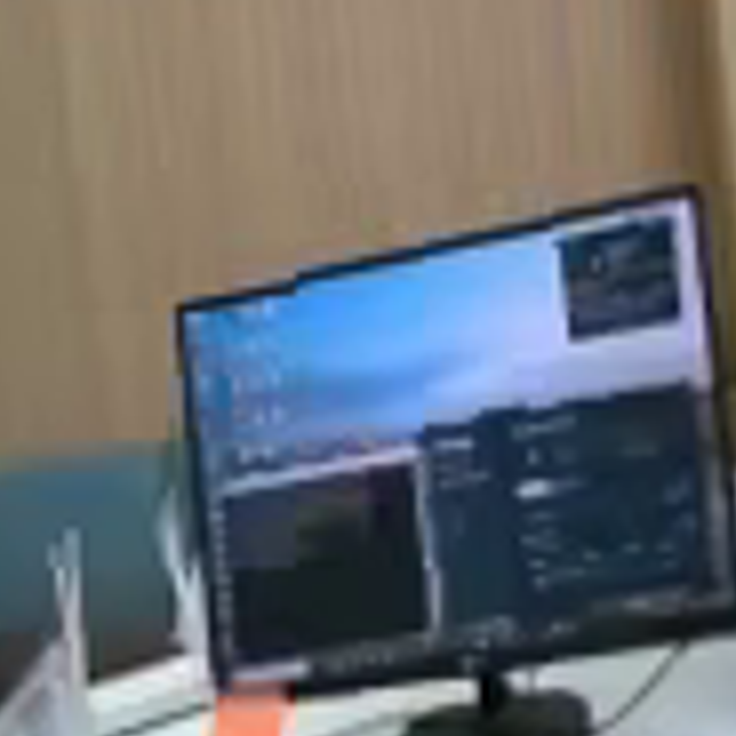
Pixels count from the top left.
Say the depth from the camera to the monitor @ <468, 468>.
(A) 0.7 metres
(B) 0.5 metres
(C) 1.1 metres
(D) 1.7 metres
(C)
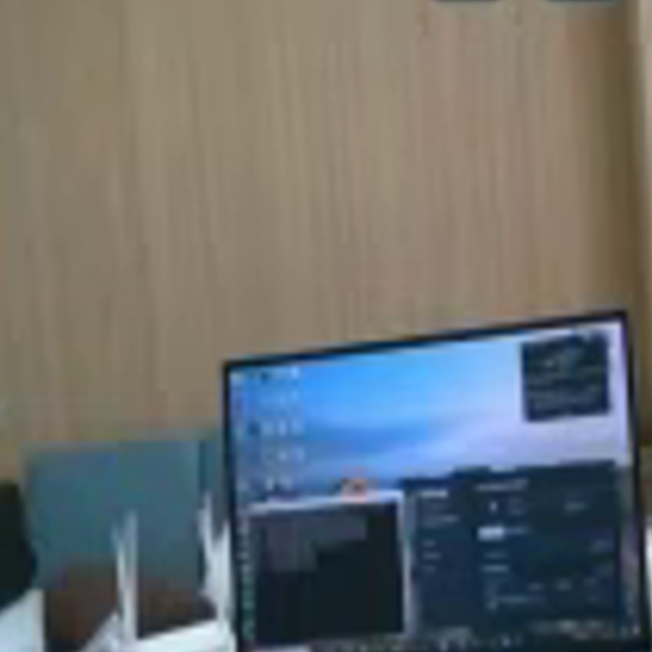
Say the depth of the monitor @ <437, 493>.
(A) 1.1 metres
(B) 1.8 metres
(A)
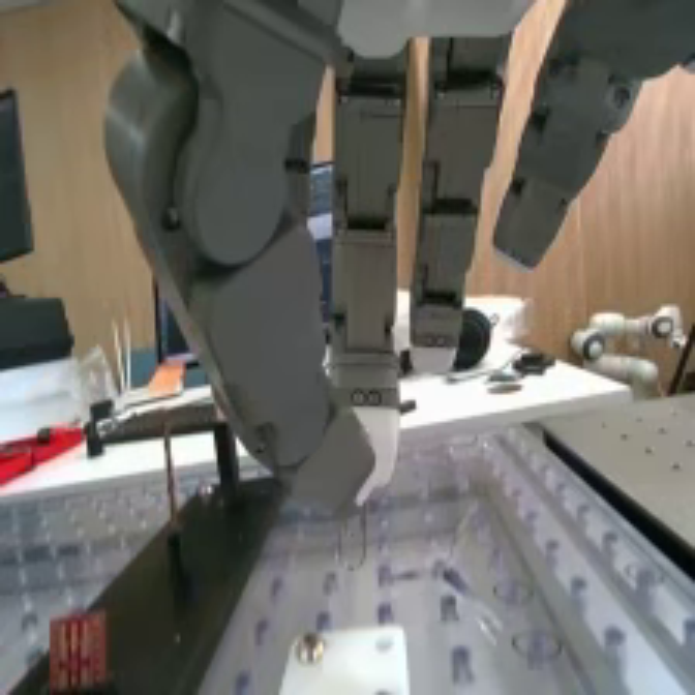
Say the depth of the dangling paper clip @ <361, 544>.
0.2 metres
